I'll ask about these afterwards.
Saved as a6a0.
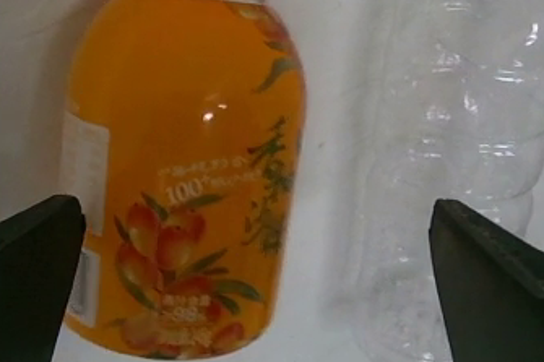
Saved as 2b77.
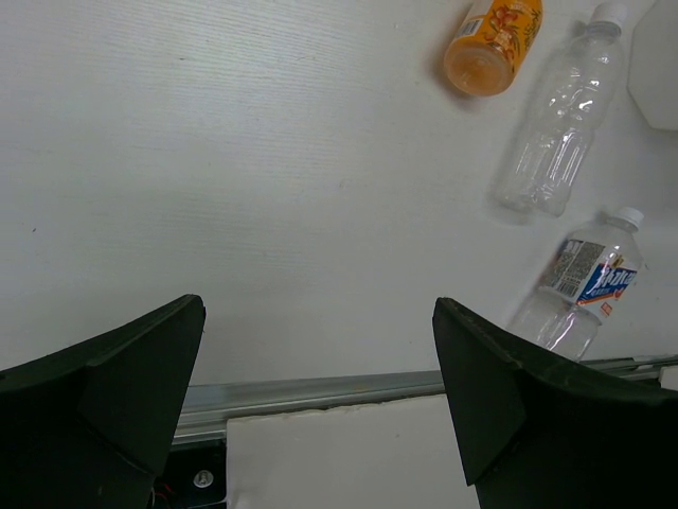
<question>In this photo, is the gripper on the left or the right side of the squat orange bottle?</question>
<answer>left</answer>
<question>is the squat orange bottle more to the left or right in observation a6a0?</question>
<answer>left</answer>
